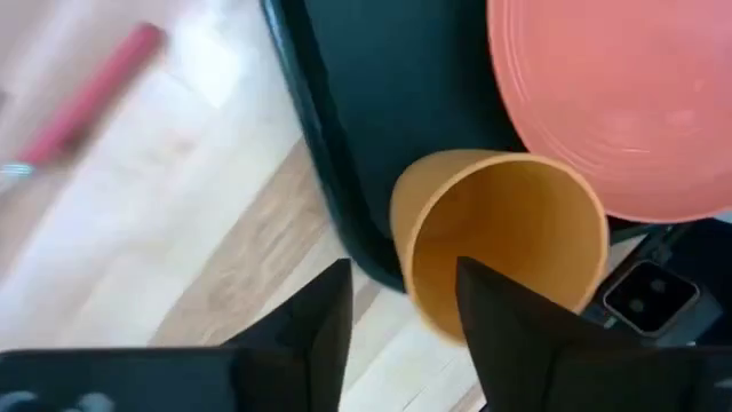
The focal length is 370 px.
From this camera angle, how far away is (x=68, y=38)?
19.1 cm

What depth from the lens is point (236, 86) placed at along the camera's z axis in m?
0.208

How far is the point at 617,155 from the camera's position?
0.229 meters

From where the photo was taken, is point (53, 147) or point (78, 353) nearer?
point (78, 353)

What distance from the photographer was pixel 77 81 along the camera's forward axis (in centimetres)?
19.7

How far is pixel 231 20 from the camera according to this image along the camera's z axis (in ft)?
0.651

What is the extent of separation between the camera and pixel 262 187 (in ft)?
0.738

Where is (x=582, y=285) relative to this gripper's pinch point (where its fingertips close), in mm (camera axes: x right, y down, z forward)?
(74, 10, 35)

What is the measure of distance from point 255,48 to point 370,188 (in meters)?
0.103

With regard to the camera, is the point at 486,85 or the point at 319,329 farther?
the point at 486,85

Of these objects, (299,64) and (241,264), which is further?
(241,264)

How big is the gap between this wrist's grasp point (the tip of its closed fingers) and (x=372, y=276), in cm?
13.1

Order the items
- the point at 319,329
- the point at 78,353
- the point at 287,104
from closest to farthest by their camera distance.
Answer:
1. the point at 78,353
2. the point at 319,329
3. the point at 287,104

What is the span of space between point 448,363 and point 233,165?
0.679 ft

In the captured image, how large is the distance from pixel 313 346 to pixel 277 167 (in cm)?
17.4

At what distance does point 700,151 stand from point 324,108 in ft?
0.787

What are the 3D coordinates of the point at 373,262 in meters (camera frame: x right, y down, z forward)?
(0.003, 0.033, 0.236)

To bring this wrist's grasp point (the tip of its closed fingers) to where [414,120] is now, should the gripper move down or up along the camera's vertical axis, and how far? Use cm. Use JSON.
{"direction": "up", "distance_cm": 7.3}

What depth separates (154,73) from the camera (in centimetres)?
20.1

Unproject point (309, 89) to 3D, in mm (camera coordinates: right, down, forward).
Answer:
(-32, -65, 200)

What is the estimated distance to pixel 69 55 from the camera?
0.635 ft

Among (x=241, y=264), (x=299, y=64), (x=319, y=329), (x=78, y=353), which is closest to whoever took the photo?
(x=78, y=353)

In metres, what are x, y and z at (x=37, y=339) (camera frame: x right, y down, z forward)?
(-0.211, 0.082, 0.233)

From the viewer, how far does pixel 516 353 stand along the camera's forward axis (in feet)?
0.231

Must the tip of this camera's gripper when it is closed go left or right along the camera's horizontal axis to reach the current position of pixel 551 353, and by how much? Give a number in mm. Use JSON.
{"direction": "right", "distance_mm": 19}

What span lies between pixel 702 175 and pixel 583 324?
0.246m

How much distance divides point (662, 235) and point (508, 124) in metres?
0.142
